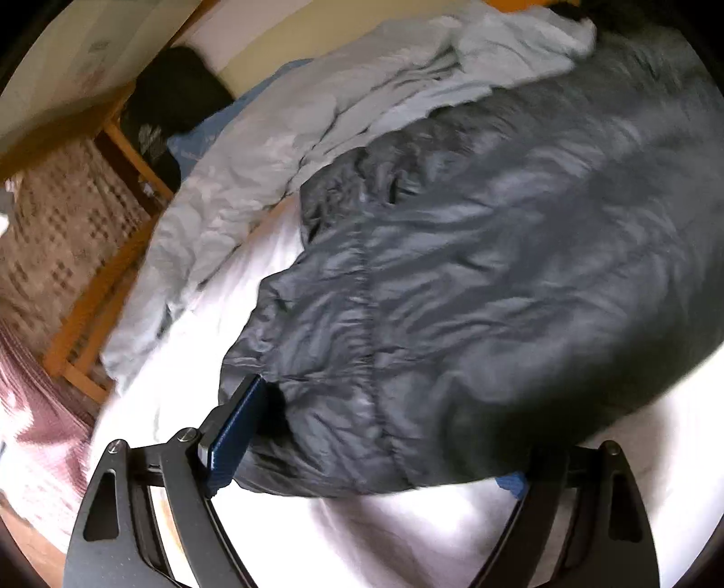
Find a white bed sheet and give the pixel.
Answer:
[407, 534]

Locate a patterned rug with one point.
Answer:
[59, 226]

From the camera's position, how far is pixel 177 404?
24.0 cm

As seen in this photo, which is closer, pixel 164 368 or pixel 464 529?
pixel 464 529

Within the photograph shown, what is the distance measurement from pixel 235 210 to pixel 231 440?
22.96 inches

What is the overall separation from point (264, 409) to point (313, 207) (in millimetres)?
184

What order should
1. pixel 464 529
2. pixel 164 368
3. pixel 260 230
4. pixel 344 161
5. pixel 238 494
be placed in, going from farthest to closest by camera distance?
pixel 260 230 > pixel 164 368 > pixel 344 161 > pixel 238 494 > pixel 464 529

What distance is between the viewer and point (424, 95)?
0.398m

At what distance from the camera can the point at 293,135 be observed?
514mm

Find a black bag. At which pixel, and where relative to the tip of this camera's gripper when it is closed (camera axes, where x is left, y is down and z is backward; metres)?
[177,100], offset (0.719, -0.827, -0.561)

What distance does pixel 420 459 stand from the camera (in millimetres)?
76

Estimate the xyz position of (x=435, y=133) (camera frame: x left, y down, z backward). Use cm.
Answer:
(-6.4, -14.4, -20.1)

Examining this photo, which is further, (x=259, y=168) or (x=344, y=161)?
(x=259, y=168)

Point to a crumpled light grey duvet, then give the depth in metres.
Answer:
(281, 149), 0.527 metres

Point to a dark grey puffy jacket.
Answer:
(498, 272)

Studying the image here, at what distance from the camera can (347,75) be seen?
48.1 cm

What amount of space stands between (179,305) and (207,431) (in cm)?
53.7

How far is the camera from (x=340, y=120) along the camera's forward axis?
1.694ft

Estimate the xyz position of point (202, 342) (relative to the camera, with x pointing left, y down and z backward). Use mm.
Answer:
(196, 50, -304)

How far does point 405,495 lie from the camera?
0.090 m

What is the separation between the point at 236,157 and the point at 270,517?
27.35 inches

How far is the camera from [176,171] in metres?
0.920
